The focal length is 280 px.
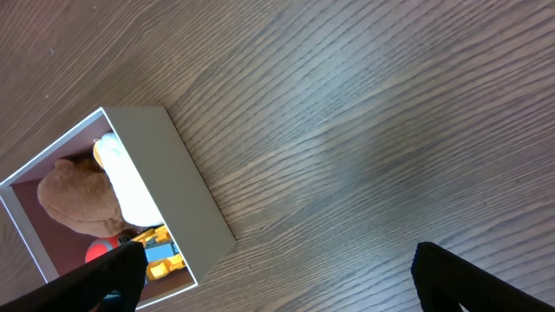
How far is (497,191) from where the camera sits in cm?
26.2

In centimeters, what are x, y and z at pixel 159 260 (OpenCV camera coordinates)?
(-12.4, 11.4, 30.2)

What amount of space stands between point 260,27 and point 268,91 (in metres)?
0.067

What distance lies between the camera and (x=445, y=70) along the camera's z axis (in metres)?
0.257

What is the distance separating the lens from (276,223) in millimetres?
330

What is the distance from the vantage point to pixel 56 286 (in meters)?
0.064

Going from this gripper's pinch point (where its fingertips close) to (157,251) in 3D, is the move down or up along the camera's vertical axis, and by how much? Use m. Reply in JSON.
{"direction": "down", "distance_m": 0.063}

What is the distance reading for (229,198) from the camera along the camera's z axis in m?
0.342

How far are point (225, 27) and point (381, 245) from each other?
0.958 feet

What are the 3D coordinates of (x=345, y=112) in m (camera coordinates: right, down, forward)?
(0.072, -0.044, 0.288)

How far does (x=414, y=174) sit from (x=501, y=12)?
0.157 meters

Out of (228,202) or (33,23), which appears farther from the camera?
(33,23)

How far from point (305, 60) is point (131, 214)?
0.246 metres

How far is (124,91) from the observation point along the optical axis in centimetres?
35.8

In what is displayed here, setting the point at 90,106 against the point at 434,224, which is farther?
the point at 90,106

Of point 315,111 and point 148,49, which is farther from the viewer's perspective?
point 148,49

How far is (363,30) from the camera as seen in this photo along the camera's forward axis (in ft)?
0.887

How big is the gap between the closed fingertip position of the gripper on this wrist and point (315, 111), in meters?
0.221

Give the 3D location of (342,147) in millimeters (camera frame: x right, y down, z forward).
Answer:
(70, -7, 295)

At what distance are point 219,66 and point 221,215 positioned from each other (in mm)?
177

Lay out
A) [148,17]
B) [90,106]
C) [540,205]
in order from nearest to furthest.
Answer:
[540,205] → [148,17] → [90,106]

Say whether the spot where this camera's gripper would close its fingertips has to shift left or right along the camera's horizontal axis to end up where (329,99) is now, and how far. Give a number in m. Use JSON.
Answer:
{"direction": "right", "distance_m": 0.056}

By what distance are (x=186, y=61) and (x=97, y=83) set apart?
13.8 cm

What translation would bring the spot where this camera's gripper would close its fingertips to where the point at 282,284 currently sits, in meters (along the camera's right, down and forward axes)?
(0.009, 0.124, 0.247)

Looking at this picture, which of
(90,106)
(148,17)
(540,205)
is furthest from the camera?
(90,106)

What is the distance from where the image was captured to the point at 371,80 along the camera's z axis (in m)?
0.276

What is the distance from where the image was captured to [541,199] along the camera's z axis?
9.98 inches
